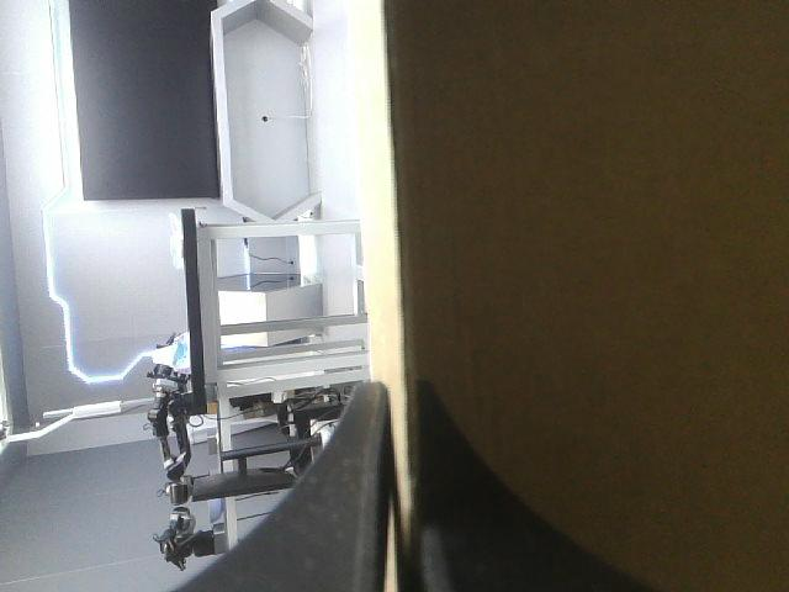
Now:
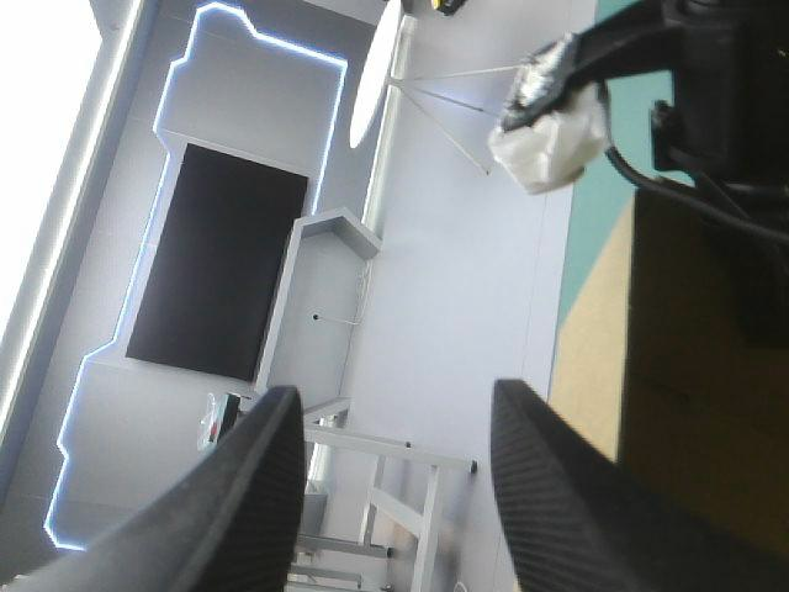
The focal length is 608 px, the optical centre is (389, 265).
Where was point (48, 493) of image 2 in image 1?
[61, 341]
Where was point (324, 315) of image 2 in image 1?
[273, 114]
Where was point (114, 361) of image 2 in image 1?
[75, 208]
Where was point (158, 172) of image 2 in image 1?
out of view
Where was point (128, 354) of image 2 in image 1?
[87, 198]
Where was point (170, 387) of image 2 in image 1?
[141, 220]
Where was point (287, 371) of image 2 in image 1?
[252, 180]
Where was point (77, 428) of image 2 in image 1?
[64, 278]
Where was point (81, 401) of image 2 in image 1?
[58, 252]
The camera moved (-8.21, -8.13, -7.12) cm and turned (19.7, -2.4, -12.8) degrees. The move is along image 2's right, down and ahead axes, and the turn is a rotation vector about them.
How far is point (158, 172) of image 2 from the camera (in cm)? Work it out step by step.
In image 1: out of view, so can't triangulate
Depth ≈ 650.4 cm
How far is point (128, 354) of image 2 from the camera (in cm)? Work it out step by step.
In image 1: (87, 198)
Lens distortion: small
Without the rotation = (87, 198) rotated by (-19.7, 2.4, 12.8) degrees = (116, 345)
Disparity in x = 116 - 128 = -12 px
Pixels from centre = 116 - 389 = -273 px
Depth = (focal length × move right - pixels from centre × move ahead) / disparity = (608 × (-8.21) - (-273) × (-7.12)) / (-12) = (-4991.68 - 1943.76) / (-12) = -6935.44 / (-12) = 578.0 cm
